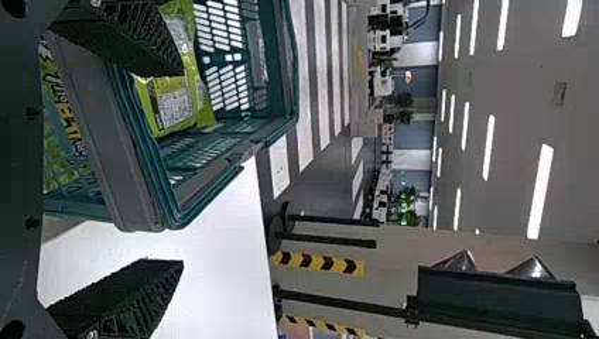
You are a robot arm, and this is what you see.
> depth check: the spot at pixel (408,175) vs the spot at pixel (331,321), which is farther
The spot at pixel (408,175)
> What depth does the camera see the spot at pixel (225,92) at?
1.5 feet
> From the camera, how far is the spot at pixel (312,250)?
9.1 feet
> what depth is the spot at pixel (386,300) at
8.2 feet
> Find the distance between the spot at pixel (36,212) and the spot at pixel (408,175).
49.8 feet
> Tell me how far into the scene the spot at pixel (383,273) sits, measured from the camera.
8.0 feet
